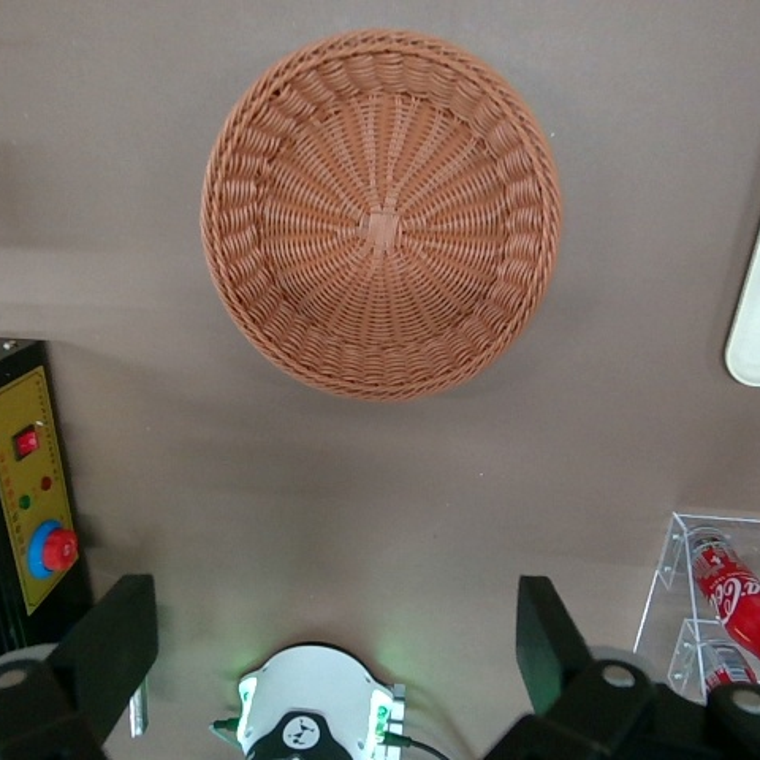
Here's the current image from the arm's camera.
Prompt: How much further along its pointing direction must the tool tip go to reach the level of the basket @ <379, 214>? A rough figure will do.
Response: About 405 millimetres

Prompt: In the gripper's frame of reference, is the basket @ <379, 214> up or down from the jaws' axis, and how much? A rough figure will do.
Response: 140 millimetres up

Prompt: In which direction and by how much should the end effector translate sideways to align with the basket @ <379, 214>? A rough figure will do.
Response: 7 millimetres to the right

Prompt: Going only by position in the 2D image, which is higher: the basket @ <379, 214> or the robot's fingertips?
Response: The basket @ <379, 214>

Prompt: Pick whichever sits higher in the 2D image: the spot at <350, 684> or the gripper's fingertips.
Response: The gripper's fingertips

